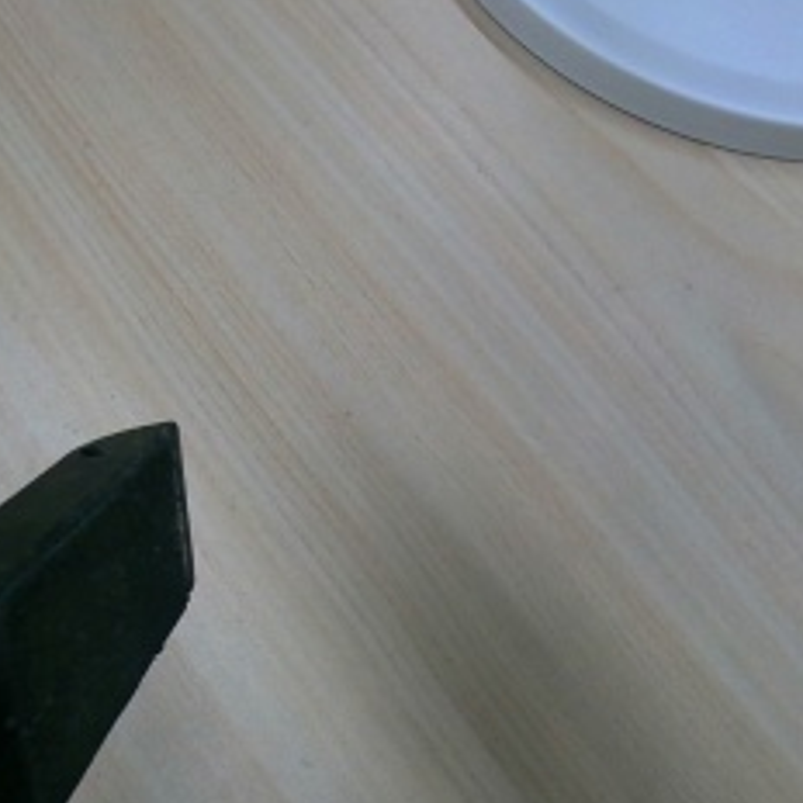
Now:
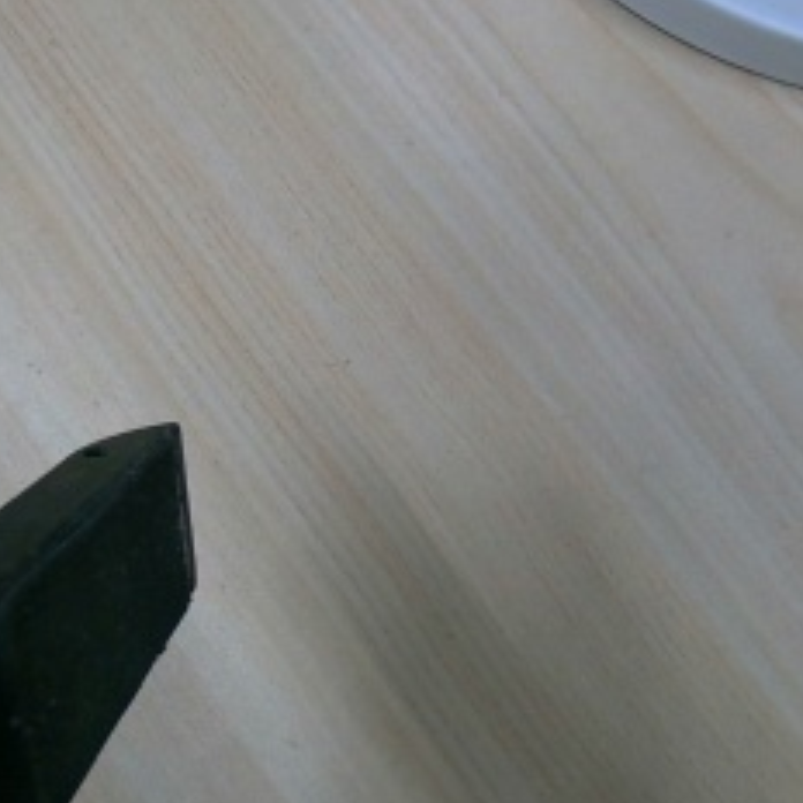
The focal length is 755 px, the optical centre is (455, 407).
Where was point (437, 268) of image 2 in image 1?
[427, 326]
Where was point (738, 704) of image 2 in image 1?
[717, 716]
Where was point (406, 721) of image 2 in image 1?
[409, 740]
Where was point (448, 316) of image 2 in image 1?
[437, 369]
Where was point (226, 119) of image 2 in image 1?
[237, 203]
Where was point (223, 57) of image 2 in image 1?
[233, 150]
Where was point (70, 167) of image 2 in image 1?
[102, 251]
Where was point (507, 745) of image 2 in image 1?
[503, 760]
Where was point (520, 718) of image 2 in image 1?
[515, 734]
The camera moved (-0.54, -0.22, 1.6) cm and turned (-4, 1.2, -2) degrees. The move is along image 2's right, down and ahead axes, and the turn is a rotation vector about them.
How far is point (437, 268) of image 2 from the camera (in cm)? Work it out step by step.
Match in image 1: (427, 326)
Lens distortion: small
Without the rotation = (427, 326) rotated by (4, -1.2, 2) degrees = (415, 271)
Parallax in x = 415 − 437 = -22 px
Pixels from centre = 415 − 455 = -40 px
Depth = (focal length × move right − pixels from centre × move ahead) ÷ parallax = (755 × (-0.54) − (-40) × 1.6) ÷ (-22) = (-407.7 − (-64)) ÷ (-22) = -343.7 ÷ (-22) = 15.6 cm
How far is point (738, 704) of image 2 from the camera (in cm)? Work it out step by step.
Match in image 1: (717, 716)
Lens distortion: small
Without the rotation = (717, 716) rotated by (4, -1.2, 2) degrees = (683, 663)
Parallax in x = 683 − 738 = -55 px
Pixels from centre = 683 − 455 = 228 px
Depth = (focal length × move right − pixels from centre × move ahead) ÷ parallax = (755 × (-0.54) − 228 × 1.6) ÷ (-55) = (-407.7 − 364.8) ÷ (-55) = -772.5 ÷ (-55) = 14.0 cm
